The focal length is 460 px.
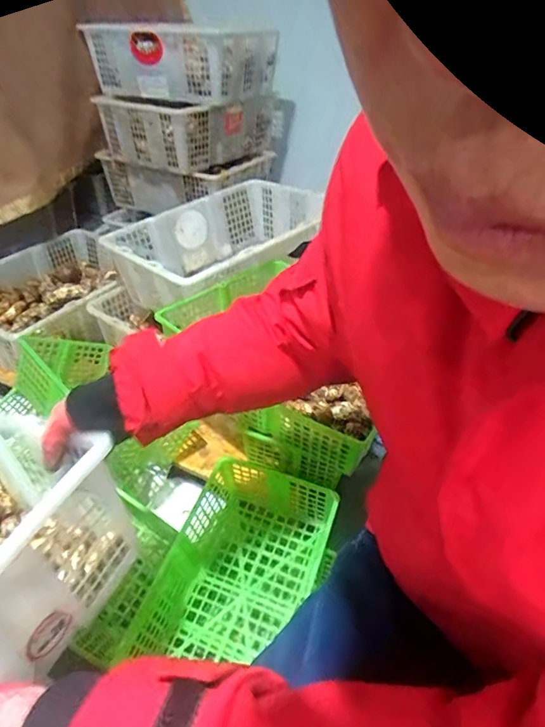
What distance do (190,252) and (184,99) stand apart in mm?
408

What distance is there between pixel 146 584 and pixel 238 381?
517 mm

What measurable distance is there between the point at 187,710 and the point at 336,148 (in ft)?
5.89

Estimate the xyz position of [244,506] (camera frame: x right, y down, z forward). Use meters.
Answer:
(-0.050, 0.253, 0.824)

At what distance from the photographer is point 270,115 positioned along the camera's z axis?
1419mm

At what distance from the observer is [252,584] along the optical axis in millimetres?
739

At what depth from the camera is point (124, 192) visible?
1.42 m

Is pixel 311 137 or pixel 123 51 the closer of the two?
pixel 123 51

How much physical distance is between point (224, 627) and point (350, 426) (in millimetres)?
361

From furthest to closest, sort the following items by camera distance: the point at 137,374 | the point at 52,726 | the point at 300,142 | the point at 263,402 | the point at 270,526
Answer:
the point at 300,142 → the point at 270,526 → the point at 52,726 → the point at 263,402 → the point at 137,374

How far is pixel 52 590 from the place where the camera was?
0.44 m

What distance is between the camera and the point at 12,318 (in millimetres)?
1095

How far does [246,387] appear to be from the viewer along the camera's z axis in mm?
493

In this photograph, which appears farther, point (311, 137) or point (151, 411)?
point (311, 137)

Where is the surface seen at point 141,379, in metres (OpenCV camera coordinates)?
(-0.125, 0.015, 0.446)

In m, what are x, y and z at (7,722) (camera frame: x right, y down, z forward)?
(-0.145, 0.196, 0.254)

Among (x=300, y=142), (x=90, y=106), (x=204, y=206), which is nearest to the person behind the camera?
(x=204, y=206)

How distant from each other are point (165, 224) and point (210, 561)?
28.36 inches

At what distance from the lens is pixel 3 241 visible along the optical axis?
121.4cm

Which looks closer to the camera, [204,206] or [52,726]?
[52,726]

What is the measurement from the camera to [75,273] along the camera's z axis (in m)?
1.24

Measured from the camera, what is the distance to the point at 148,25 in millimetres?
1184

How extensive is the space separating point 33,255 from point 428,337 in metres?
1.24
